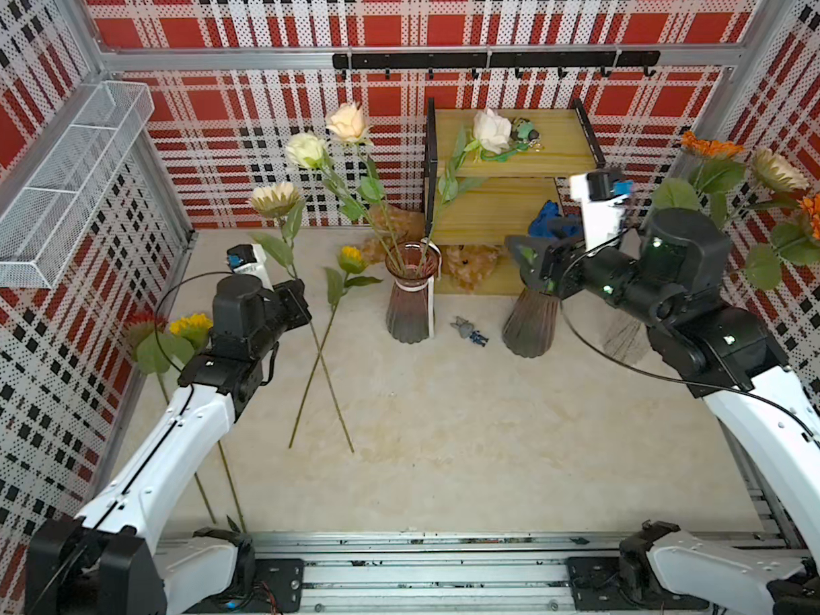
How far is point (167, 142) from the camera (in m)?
1.085
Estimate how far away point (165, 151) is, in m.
1.105
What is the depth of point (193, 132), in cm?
106.6
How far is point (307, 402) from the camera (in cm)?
94.9
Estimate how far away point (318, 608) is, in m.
0.732
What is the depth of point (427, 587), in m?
0.760
